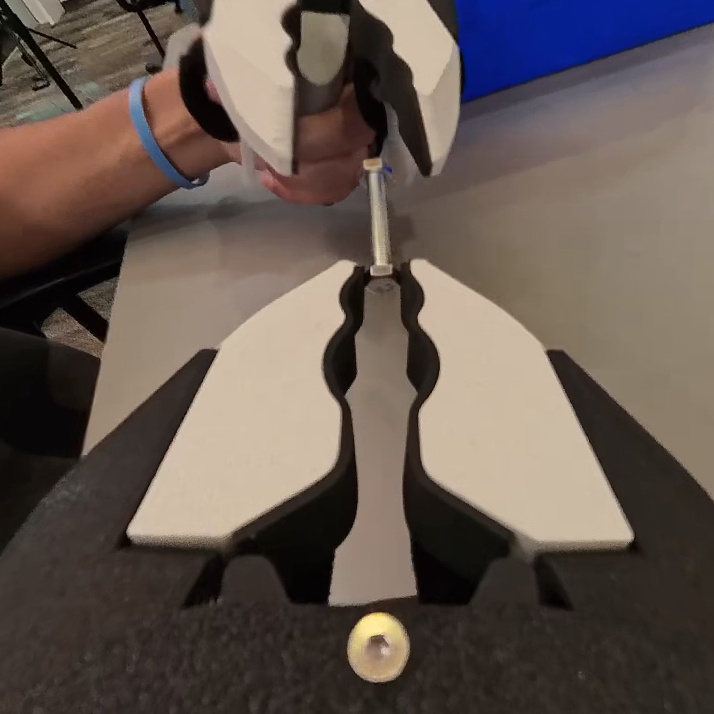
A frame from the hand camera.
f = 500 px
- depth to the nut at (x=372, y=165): 147 millimeters
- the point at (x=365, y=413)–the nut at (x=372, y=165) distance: 110 millimeters
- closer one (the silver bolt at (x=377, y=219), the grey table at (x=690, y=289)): The silver bolt
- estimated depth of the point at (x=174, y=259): 324 millimeters
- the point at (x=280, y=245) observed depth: 303 millimeters
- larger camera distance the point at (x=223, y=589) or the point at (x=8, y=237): The point at (x=8, y=237)
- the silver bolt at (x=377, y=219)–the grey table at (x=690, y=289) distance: 152 millimeters
